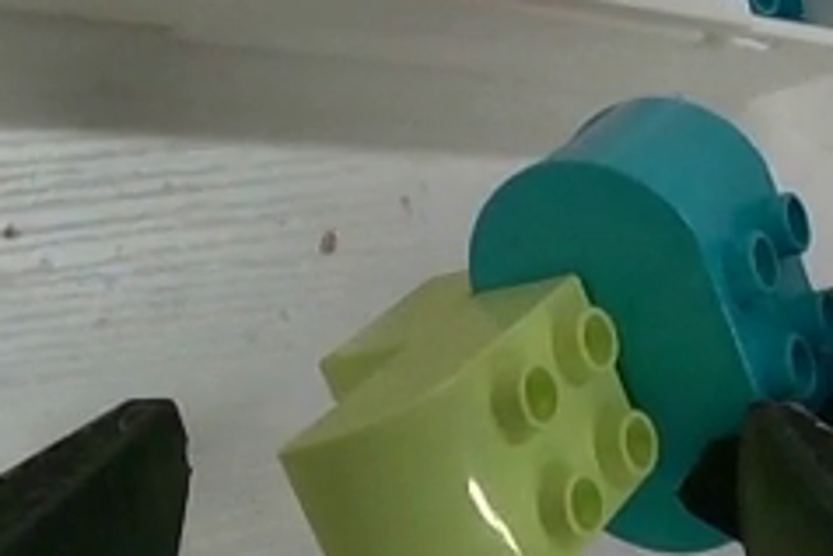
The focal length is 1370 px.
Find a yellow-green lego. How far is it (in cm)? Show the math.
Pixel: (481, 442)
Edges: (314, 525), (617, 381)
Apparent size = √((617 - 314)² + (525 - 381)²) = 335 px
True size ≈ 4.5 cm
Distance = focal length × true size / apparent size = 1370 × 4.5 / 335 = 18.4 cm
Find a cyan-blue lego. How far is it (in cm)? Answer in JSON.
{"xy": [659, 208], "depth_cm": 18.4}
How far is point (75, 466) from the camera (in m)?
0.119
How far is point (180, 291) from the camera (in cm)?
27.8
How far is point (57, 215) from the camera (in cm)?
26.5
